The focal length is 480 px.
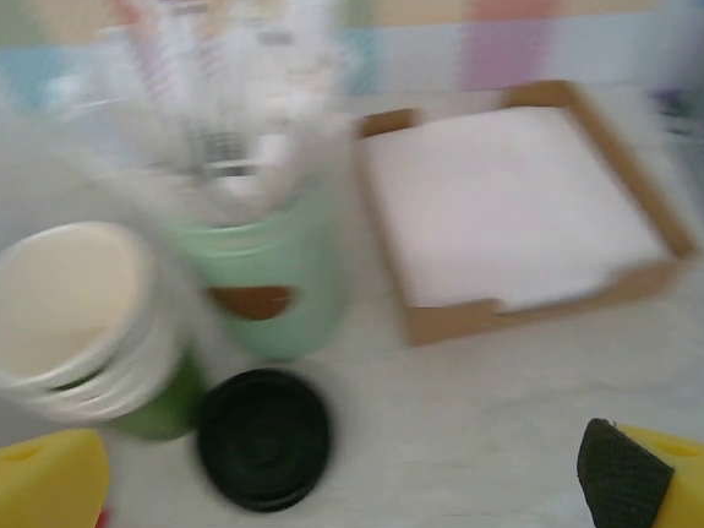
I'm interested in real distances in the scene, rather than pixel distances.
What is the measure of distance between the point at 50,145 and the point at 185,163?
1.161 ft

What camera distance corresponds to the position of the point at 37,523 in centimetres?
7.1

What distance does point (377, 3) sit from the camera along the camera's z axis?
47.2cm

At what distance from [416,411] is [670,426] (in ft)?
0.55

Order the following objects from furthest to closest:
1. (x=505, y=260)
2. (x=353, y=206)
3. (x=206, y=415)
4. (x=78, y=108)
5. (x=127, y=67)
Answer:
1. (x=353, y=206)
2. (x=505, y=260)
3. (x=206, y=415)
4. (x=127, y=67)
5. (x=78, y=108)

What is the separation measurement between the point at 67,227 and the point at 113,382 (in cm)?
8.5

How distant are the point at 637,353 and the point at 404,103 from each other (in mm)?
337

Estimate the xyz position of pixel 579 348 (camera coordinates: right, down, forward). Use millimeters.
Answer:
(167, 62, 355)

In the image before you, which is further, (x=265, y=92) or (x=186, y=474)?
(x=186, y=474)

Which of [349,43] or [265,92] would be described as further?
[349,43]

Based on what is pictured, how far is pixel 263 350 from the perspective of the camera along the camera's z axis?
0.35m

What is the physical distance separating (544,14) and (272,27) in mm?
368

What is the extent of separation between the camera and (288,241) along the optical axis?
0.26 metres

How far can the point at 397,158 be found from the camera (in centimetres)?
42.6

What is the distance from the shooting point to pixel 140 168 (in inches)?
9.42

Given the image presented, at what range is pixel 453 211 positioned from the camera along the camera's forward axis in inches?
15.30

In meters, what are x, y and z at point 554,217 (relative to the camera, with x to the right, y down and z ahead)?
(0.157, -0.036, 0.379)

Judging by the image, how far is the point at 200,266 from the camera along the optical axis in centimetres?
27.5

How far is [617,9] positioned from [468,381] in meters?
0.40

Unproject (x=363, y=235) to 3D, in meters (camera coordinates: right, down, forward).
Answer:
(0.010, -0.025, 0.428)

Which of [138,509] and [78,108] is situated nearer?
[78,108]

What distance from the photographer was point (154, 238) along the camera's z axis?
0.44 m

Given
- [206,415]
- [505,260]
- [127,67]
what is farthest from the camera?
[505,260]
